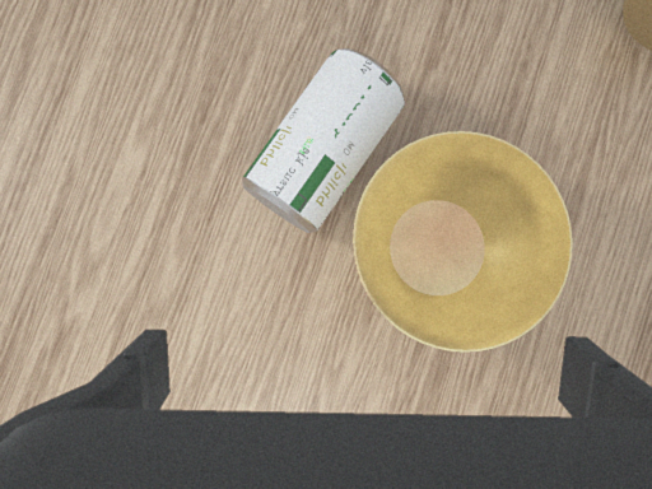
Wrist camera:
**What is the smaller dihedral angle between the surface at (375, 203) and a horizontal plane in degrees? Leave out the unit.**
63

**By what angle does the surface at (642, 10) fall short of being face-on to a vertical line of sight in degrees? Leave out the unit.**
90

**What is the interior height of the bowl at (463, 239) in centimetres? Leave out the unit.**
6.9

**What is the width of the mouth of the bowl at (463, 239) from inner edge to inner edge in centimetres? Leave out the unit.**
14.3

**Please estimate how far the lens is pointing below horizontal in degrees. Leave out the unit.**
85

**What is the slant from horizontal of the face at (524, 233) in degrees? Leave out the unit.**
59

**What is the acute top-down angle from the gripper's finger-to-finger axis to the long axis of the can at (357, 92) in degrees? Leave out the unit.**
56

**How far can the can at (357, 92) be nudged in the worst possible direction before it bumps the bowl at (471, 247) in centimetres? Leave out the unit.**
1.8

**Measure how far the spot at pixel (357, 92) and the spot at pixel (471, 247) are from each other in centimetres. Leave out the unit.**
15.3

